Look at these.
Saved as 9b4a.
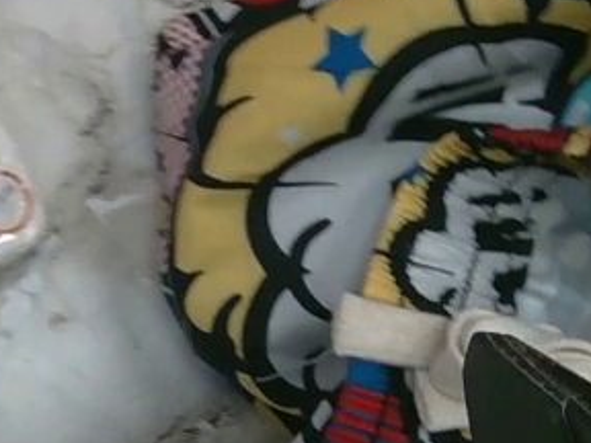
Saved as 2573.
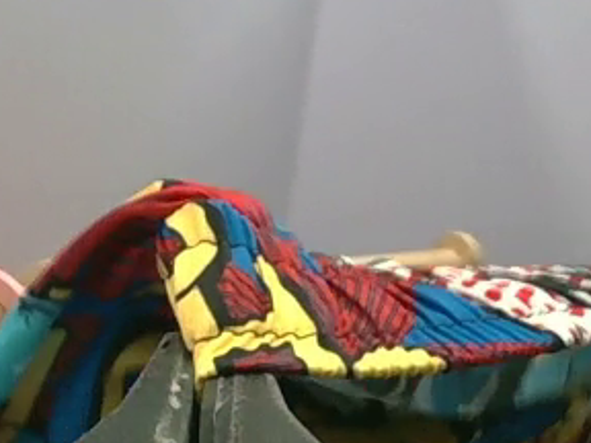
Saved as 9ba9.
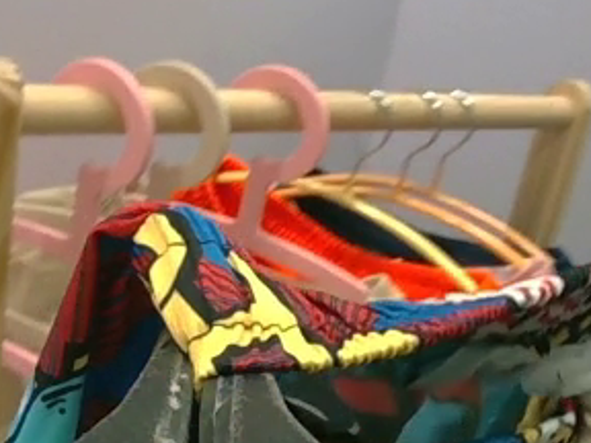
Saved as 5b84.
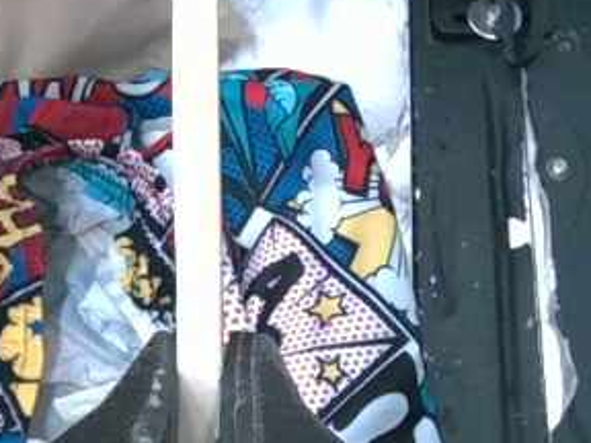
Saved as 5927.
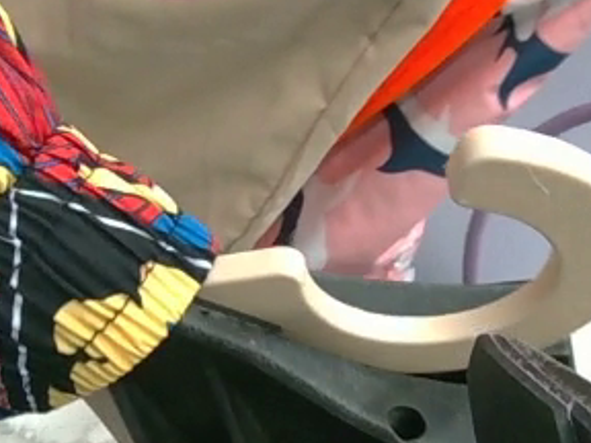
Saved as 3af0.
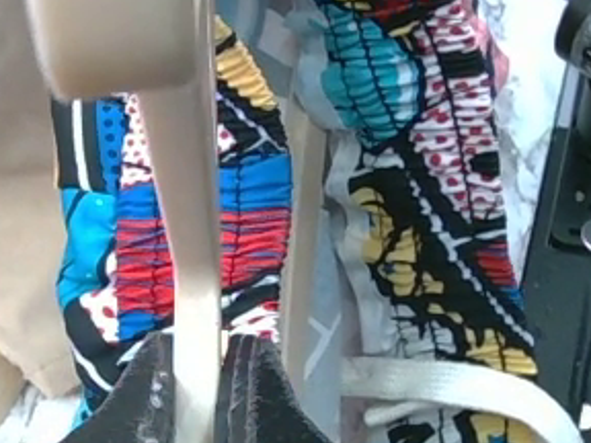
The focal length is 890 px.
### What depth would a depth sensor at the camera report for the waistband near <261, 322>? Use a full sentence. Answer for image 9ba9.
The image puts the waistband near <261, 322> at a depth of 13.1cm.

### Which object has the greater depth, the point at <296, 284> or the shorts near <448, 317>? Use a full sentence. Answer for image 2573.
Ranking the point at <296, 284> and the shorts near <448, 317> by depth, the farther comes out as the shorts near <448, 317>.

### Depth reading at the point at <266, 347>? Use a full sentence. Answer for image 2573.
The camera is separated from the point at <266, 347> by 13.1cm.

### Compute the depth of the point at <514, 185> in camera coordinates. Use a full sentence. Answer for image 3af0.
Along the camera's viewing axis, the point at <514, 185> is 63.6cm out.

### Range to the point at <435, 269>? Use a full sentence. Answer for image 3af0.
The camera's distance to the point at <435, 269> comes out to 24.2cm.

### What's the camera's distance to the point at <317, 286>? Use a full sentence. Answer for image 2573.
The point at <317, 286> appears at a camera distance of 15.9cm.

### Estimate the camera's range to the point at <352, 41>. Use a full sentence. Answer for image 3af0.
The point at <352, 41> lies at roughly 21.2cm from the camera.

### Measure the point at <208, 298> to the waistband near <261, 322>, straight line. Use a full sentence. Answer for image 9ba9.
A straight line from the point at <208, 298> to the waistband near <261, 322> would be 0.9cm long.

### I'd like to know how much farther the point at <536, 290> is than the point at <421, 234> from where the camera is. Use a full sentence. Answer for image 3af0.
Measured from the camera, the point at <536, 290> sits behind the point at <421, 234> by 34.3cm.

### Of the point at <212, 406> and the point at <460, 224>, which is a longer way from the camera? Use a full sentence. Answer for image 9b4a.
Of the point at <212, 406> and the point at <460, 224>, the one farther from the camera is the point at <212, 406>.

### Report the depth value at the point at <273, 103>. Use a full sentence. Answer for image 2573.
The distance between the lens and the point at <273, 103> is 111.3cm.

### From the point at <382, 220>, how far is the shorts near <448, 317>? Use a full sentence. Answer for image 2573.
The segment joining the point at <382, 220> and the shorts near <448, 317> has a length of 92.4cm.

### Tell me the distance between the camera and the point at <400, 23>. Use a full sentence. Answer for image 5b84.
The point at <400, 23> has a depth from the camera of 51.8cm.

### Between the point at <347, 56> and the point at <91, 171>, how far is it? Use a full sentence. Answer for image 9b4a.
distance from the point at <91, 171> to the point at <347, 56> is roughly 9.7cm

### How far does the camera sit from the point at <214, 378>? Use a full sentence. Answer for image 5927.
The distance from the camera to the point at <214, 378> is 19.1cm.

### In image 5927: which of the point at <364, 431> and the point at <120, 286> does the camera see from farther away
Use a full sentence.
Looking at the point at <364, 431> and the point at <120, 286>, the one further back is the point at <364, 431>.

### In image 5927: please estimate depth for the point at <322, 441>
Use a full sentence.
From the lens, the point at <322, 441> is about 20.6cm away.

